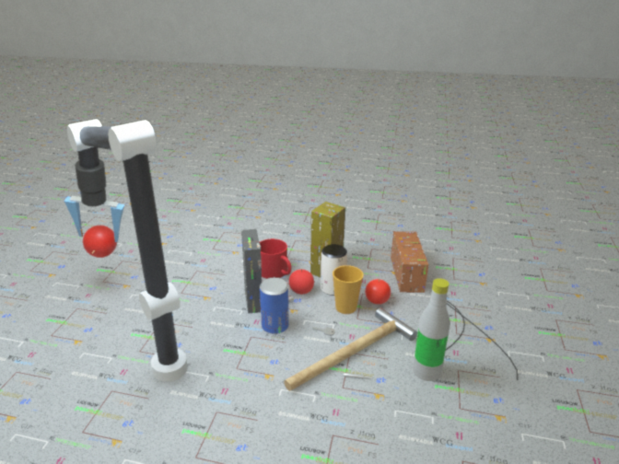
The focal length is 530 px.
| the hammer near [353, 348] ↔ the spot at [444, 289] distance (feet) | 0.9 |
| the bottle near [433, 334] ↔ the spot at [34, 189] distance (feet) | 5.3 |
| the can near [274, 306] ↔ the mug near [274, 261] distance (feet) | 0.8 |
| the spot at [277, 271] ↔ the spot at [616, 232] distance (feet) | 3.5 |
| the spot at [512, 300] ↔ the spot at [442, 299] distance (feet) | 1.4 |
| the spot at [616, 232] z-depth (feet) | 5.6 |
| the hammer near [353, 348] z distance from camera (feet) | 3.9 |
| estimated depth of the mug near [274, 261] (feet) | 4.7 |
